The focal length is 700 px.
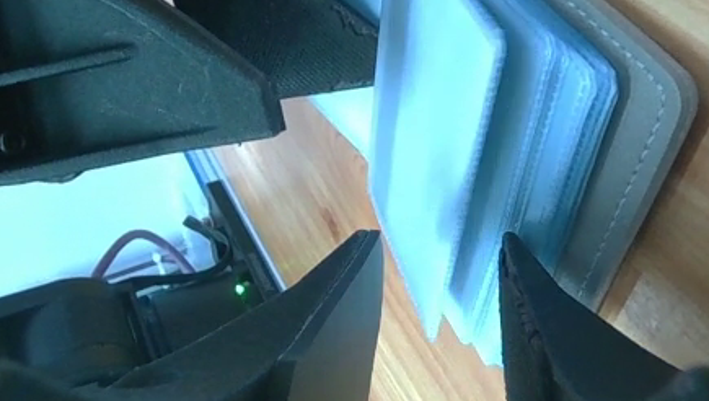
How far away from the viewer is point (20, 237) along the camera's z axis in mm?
733

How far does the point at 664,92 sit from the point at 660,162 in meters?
0.012

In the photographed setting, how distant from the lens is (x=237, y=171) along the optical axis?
17.81 inches

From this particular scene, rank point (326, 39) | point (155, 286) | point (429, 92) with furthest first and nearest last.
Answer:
1. point (155, 286)
2. point (326, 39)
3. point (429, 92)

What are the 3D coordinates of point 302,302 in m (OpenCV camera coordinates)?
(-0.007, 0.015, 0.105)

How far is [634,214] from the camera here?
11.7cm

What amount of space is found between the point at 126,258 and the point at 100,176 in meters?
0.245

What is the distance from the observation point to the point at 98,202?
0.744 m

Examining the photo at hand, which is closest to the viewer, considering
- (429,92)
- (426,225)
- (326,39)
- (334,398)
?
(334,398)

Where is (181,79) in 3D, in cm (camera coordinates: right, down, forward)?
(-3.7, -2.7, 15.8)

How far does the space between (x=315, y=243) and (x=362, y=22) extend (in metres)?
0.161

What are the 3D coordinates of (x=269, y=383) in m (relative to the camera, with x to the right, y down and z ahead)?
(-0.008, 0.019, 0.075)

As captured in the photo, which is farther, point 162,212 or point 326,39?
point 162,212

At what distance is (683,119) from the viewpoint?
0.332 feet

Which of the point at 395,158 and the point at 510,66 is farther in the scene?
the point at 395,158

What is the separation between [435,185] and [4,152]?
10.5 centimetres

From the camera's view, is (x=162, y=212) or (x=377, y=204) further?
(x=162, y=212)

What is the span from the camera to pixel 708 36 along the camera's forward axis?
0.095 meters

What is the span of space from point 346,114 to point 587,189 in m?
0.125

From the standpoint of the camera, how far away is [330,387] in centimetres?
9.8

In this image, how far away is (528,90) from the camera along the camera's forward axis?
12.3cm

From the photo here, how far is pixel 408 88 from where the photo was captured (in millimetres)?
164

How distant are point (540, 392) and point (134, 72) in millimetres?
127
